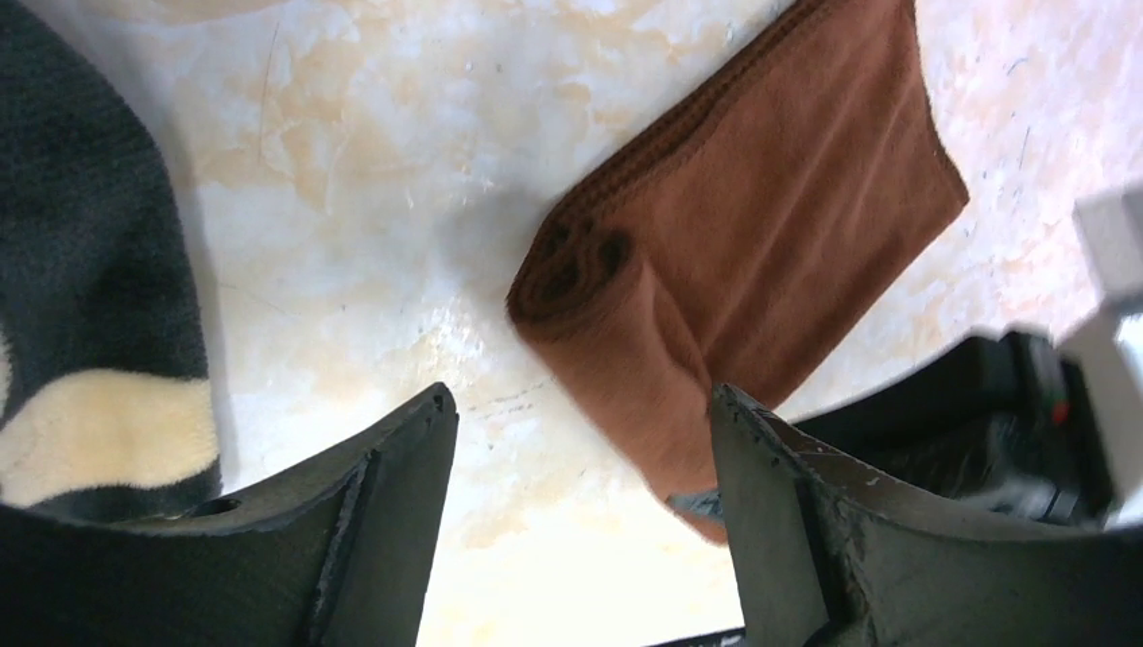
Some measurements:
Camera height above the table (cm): 18
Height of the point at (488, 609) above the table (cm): 0
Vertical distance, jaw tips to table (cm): 7
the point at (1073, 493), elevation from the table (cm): 14
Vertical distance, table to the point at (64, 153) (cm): 3
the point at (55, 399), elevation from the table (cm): 2
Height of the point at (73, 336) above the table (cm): 2
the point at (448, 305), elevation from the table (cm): 0
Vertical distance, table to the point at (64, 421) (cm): 2
